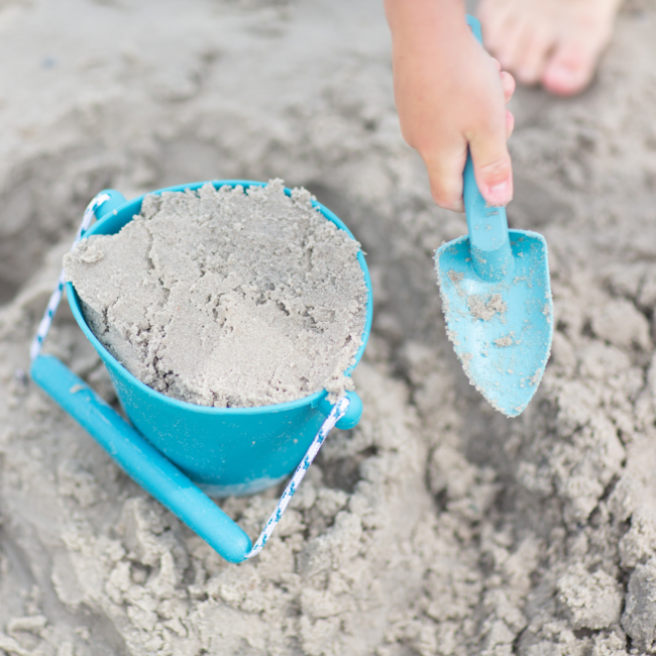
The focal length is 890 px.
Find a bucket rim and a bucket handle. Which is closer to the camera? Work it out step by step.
Bucket rim: at (187, 404), depth ≈ 40.3 cm
Bucket handle: at (145, 453), depth ≈ 46.8 cm
Compare the depths: 40.3 < 46.8
Closer: bucket rim
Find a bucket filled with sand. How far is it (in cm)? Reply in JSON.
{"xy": [225, 323], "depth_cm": 43.1}
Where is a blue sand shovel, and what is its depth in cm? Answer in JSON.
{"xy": [496, 301], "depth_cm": 48.0}
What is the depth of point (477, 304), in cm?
48.0
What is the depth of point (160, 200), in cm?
46.7
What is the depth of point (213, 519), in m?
0.45
